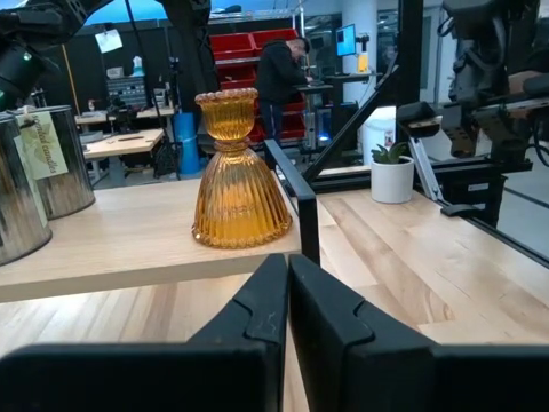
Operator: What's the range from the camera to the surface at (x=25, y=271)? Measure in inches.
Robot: 8.4 in.
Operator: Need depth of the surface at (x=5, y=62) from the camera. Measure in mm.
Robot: 399 mm.
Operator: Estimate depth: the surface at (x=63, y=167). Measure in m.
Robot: 0.299 m.
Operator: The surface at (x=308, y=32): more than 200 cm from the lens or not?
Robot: Yes.
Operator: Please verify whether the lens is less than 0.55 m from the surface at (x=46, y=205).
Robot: Yes.
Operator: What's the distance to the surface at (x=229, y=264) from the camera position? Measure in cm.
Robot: 21.2 cm.
